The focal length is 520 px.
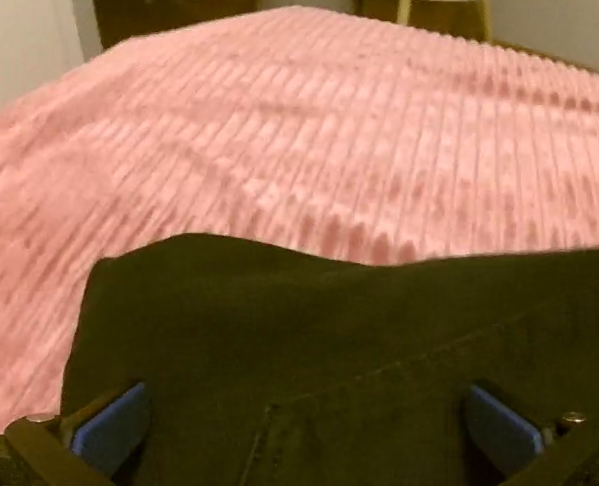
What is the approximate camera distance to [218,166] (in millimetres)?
300

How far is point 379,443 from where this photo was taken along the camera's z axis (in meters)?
0.138

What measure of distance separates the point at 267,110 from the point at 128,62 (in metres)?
0.179

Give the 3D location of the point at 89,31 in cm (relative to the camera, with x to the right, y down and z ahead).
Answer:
(-51.8, -52.4, 113.3)

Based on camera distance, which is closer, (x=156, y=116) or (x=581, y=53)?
(x=156, y=116)

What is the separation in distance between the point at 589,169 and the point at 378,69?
178 millimetres

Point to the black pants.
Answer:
(373,346)

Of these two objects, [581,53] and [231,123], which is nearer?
[231,123]

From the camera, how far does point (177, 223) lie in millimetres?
263

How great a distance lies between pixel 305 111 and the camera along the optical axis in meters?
0.340

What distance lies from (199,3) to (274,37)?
1.913m

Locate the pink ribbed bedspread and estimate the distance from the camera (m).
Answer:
(304, 137), 0.319 m

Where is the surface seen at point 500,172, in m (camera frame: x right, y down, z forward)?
(0.118, -0.042, 0.287)

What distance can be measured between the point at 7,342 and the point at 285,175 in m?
0.172

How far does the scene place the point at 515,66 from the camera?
0.391 meters

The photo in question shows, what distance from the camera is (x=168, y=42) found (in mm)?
464

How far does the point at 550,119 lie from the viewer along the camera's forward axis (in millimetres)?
330

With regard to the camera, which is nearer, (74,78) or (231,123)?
(231,123)

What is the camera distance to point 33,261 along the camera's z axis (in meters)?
0.247
